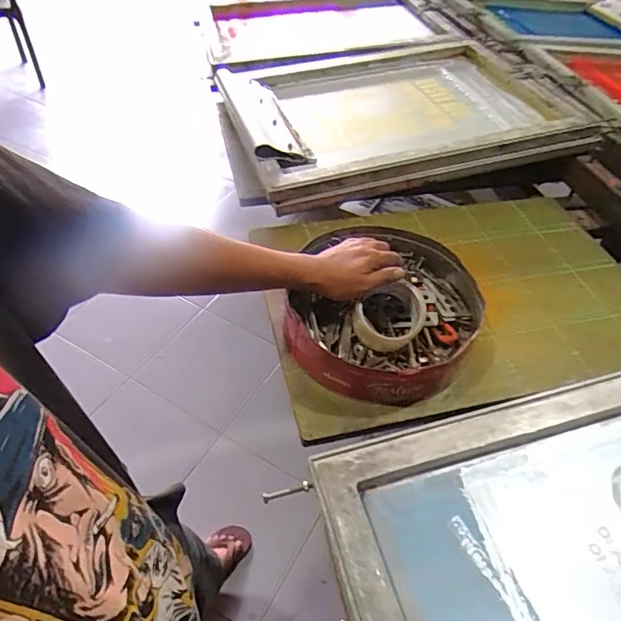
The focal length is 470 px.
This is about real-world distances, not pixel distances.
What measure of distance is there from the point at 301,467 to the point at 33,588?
126.2cm

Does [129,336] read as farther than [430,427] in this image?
Yes

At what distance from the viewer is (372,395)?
0.578 metres

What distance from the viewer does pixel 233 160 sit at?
944 millimetres

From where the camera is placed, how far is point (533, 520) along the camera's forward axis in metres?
0.495

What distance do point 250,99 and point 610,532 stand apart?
3.137 ft

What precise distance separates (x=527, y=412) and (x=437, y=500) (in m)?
0.149

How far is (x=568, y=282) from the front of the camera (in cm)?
76.3

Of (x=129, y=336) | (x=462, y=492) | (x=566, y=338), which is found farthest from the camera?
(x=129, y=336)

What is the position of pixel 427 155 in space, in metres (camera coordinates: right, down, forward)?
(0.208, -0.277, 0.845)

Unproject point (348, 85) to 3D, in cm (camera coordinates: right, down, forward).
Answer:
(9.0, -53.1, 111.6)

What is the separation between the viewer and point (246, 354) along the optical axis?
1.801 meters

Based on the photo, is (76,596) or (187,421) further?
(187,421)

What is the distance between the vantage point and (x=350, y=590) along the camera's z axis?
1.412ft

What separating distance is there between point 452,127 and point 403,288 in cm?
45.7

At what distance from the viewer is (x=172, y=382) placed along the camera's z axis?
5.887 feet

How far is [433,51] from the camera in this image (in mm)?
1131

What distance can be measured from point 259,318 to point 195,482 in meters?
0.640

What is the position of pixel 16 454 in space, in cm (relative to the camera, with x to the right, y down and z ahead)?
(-16.2, 8.0, 26.2)

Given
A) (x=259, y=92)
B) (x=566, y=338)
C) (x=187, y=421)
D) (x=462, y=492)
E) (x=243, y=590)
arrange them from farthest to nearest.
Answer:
(x=187, y=421), (x=243, y=590), (x=259, y=92), (x=566, y=338), (x=462, y=492)

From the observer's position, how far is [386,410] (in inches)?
23.18

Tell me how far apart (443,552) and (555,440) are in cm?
19.1

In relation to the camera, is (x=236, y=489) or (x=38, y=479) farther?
(x=236, y=489)
